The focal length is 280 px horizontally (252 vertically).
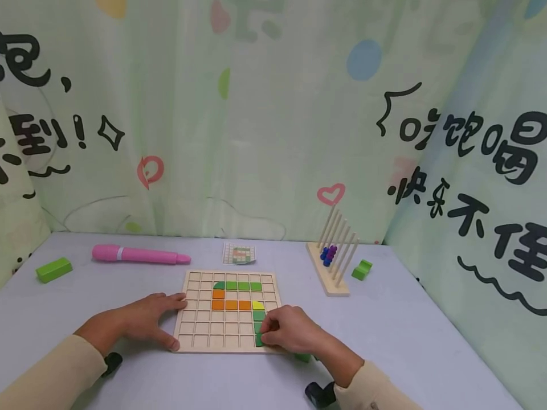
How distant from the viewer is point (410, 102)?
705mm

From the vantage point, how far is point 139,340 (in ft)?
1.486

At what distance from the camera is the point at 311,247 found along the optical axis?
839mm

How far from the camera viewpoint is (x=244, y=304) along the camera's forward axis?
0.613 m

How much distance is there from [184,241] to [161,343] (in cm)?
34.3

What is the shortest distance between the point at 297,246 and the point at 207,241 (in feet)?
0.870

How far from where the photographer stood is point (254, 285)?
668 mm

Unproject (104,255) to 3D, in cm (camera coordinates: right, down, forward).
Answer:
(-40.7, 13.6, 63.4)

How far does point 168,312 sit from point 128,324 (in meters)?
0.124

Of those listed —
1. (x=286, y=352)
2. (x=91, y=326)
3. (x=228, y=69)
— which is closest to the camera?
(x=91, y=326)

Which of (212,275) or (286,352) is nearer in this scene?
(286,352)

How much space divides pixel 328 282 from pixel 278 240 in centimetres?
20.9

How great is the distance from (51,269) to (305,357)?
1.879 ft

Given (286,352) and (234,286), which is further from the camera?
(234,286)

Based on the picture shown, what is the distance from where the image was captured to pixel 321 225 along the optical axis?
33.09 inches

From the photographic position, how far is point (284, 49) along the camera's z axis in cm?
60.2

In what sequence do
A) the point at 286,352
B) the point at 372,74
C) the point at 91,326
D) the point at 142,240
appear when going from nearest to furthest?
the point at 91,326 → the point at 286,352 → the point at 372,74 → the point at 142,240

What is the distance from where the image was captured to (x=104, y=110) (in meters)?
0.560

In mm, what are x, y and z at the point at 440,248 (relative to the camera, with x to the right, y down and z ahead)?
(417, 122, 740)

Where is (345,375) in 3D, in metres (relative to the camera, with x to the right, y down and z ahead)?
(0.104, 0.277, 0.417)

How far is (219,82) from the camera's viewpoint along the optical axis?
0.591 m

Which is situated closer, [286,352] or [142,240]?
[286,352]

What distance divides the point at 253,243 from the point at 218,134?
0.359 m
